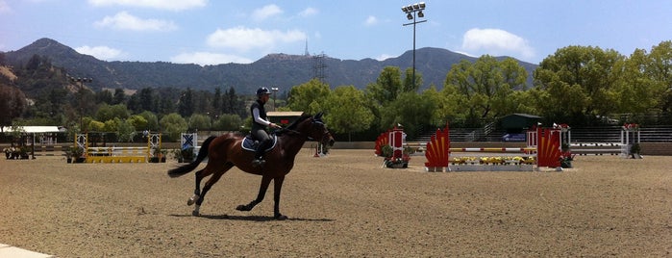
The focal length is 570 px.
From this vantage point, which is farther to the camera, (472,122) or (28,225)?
(472,122)

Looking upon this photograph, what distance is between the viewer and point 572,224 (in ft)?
28.3

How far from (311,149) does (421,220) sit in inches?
1817

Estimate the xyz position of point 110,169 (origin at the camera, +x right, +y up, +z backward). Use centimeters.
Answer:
(-921, -166, -2331)

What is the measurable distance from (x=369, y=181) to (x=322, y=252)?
1080cm

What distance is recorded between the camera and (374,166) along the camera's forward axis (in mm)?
26281

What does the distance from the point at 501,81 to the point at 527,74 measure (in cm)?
482

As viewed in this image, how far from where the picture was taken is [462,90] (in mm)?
72812

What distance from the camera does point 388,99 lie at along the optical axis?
77875 mm

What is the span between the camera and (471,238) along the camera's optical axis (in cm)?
738

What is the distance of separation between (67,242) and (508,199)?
873 centimetres

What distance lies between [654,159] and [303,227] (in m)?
31.9

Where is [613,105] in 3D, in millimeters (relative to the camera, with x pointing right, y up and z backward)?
(27800, 2357, -57250)

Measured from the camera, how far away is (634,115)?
53.5m

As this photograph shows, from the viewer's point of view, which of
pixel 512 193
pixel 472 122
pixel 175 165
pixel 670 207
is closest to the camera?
pixel 670 207

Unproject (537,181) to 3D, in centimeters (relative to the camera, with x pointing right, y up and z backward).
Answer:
(603, -156, -1708)

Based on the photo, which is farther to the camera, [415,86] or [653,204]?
[415,86]

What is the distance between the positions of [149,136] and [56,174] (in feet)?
37.5

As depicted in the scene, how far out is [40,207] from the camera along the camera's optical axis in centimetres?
1011

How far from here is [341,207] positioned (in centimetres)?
1071

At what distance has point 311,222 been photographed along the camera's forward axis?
8703 millimetres

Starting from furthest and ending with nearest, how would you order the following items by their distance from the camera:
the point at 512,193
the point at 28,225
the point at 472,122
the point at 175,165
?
the point at 472,122, the point at 175,165, the point at 512,193, the point at 28,225
